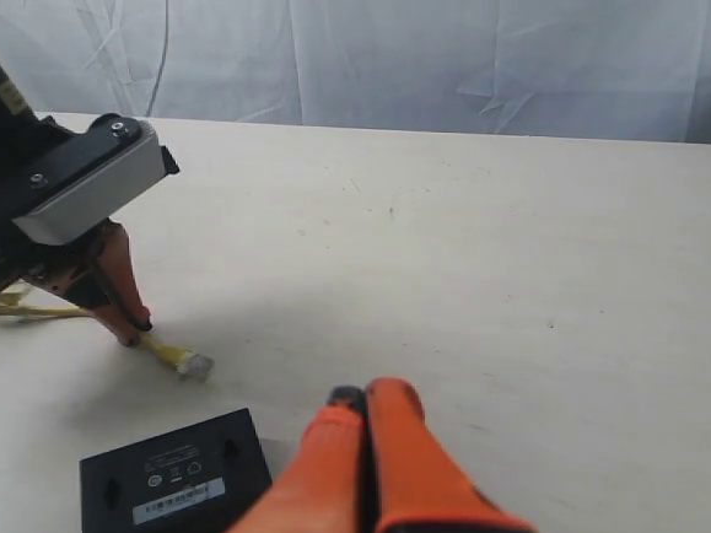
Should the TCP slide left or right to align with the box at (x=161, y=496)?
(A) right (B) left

B

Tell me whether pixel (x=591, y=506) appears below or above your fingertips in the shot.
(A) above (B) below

B

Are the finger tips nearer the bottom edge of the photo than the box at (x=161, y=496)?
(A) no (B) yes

A

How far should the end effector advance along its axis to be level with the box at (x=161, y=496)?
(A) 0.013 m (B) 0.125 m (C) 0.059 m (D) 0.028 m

B

